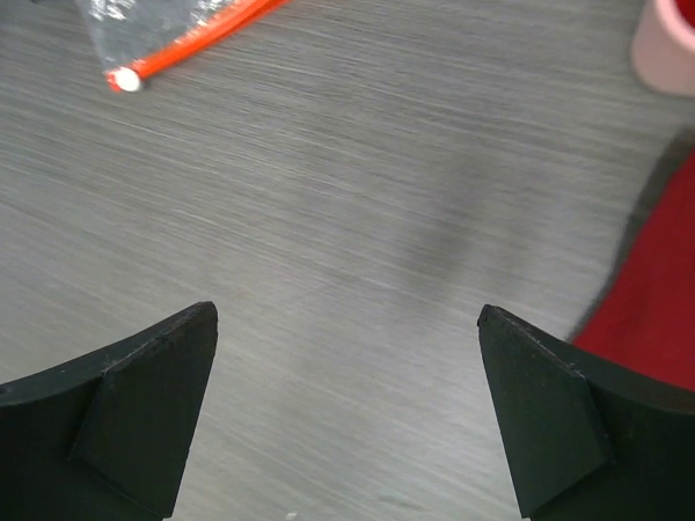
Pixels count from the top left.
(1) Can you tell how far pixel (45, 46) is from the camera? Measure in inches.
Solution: About 15.1 inches.
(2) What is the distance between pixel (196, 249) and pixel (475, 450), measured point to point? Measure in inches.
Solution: About 9.5 inches.
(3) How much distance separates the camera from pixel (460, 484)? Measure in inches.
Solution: About 11.4 inches.
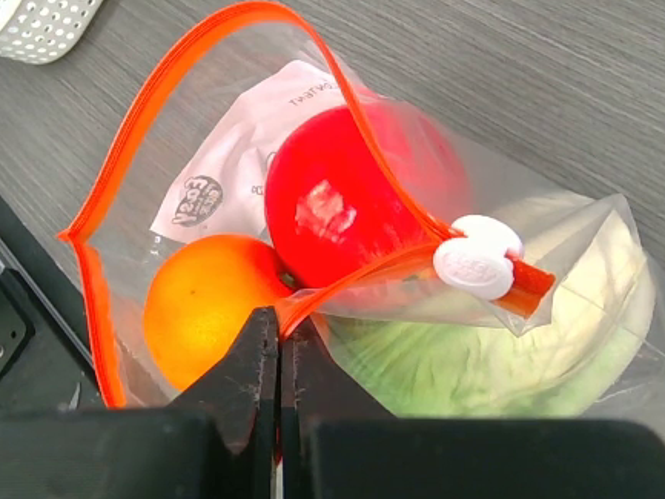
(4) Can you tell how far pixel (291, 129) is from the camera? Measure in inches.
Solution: About 9.7 inches.
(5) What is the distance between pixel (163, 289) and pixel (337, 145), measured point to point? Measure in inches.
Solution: About 3.3 inches.
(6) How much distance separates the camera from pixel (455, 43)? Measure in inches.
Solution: About 14.6 inches.
